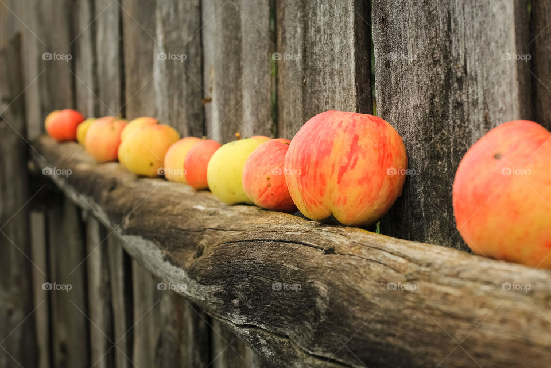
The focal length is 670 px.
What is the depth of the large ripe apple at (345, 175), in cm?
43.9
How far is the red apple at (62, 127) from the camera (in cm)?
95.9
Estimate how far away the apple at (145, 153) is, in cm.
68.3
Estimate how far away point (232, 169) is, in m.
0.55
